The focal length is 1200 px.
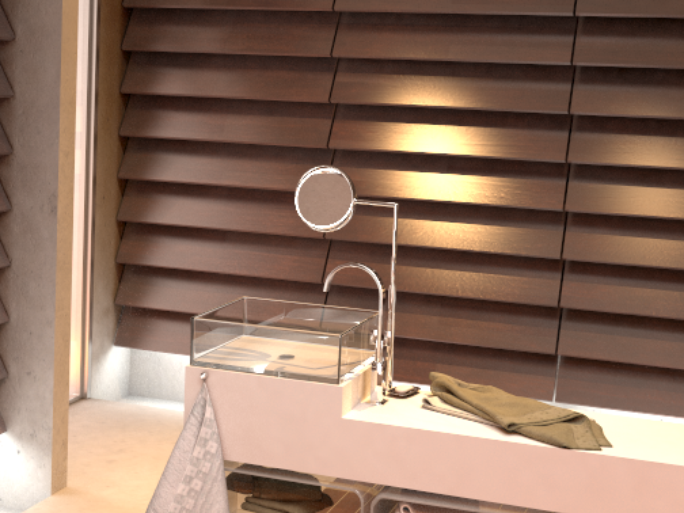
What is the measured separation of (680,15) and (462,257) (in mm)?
1279

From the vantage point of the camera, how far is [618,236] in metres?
4.70

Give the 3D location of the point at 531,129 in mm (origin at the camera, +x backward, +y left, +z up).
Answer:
(-4755, -749, 503)

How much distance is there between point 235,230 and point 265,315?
1811 mm

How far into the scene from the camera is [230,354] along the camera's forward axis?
10.1ft

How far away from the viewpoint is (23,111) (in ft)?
12.9

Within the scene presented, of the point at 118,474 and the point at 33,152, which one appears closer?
the point at 33,152

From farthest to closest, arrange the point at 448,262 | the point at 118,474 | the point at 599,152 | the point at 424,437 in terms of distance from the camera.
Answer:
the point at 448,262 → the point at 599,152 → the point at 118,474 → the point at 424,437

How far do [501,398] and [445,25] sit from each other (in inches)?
85.7

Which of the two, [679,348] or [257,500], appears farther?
[679,348]

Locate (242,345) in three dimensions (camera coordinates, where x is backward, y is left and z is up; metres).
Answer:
(-3.06, 0.25, -0.22)

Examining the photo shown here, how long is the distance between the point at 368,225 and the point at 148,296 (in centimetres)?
108

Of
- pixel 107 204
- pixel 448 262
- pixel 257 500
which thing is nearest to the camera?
pixel 257 500

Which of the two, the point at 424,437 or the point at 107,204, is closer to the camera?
the point at 424,437

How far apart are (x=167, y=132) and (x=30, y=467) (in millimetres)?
1691

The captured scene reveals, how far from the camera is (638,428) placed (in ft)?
9.90

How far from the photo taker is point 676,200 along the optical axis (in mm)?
4589

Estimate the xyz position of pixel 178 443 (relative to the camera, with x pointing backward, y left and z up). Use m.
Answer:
(-3.07, 0.41, -0.47)

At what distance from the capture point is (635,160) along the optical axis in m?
4.59

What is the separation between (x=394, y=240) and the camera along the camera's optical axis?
3.21 metres

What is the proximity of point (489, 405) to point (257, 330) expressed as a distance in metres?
0.61

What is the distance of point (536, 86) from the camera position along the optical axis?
15.5 ft

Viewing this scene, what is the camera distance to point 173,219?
525cm
